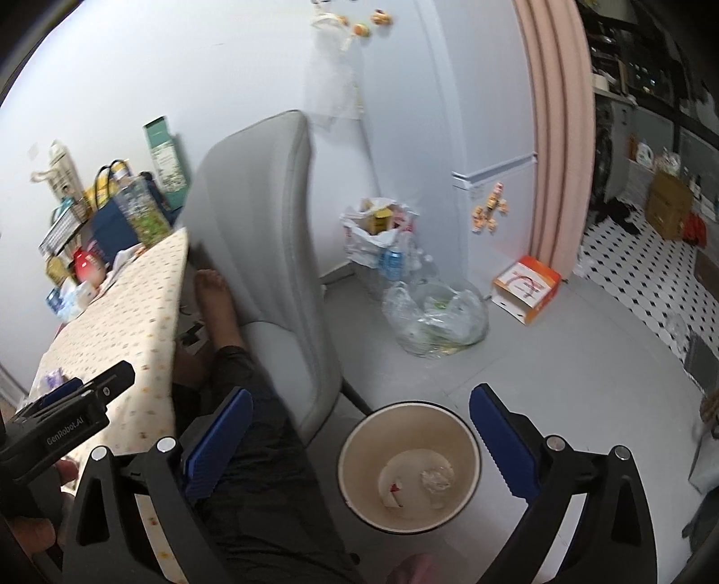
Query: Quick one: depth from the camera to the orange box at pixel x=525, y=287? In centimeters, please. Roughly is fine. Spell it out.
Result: Ninety-six centimetres
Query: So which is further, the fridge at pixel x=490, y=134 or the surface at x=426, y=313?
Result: The surface at x=426, y=313
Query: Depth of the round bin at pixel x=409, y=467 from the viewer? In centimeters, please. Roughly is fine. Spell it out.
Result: Fifty-seven centimetres
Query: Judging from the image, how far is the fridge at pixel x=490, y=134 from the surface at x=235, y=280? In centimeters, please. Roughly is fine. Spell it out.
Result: Eighty-three centimetres
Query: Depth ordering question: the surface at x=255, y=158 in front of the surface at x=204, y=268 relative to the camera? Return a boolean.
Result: True
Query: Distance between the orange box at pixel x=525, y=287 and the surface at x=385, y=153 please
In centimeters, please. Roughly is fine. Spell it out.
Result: Seventy-seven centimetres
